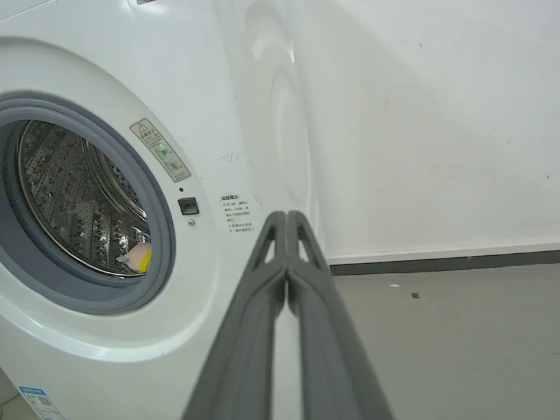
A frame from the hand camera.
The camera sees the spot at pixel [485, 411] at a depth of 563 millimetres.
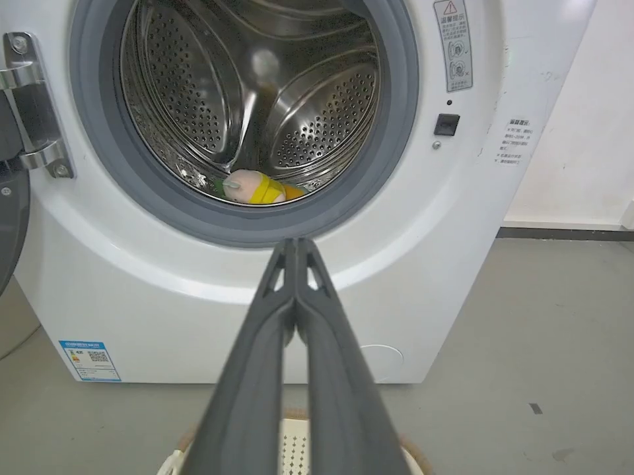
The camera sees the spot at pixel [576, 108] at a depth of 855 millimetres.
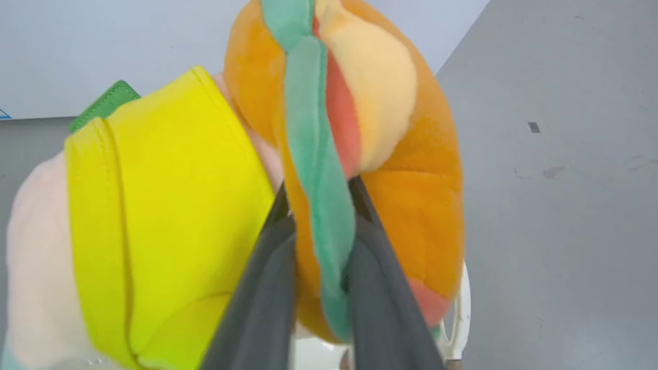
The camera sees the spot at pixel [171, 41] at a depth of 325 millimetres.
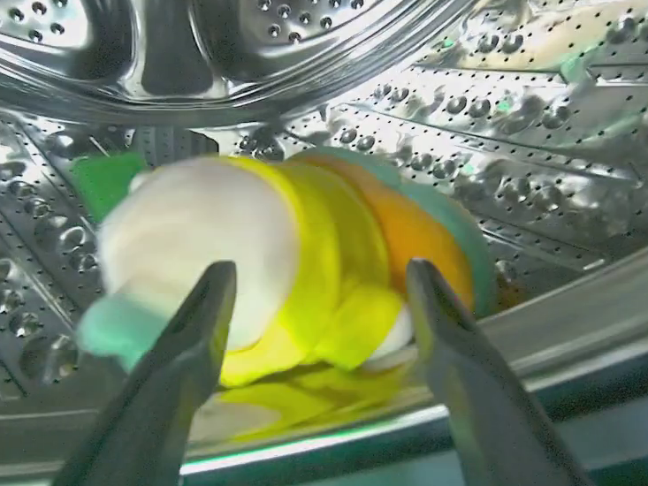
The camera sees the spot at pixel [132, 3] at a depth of 309 millimetres.
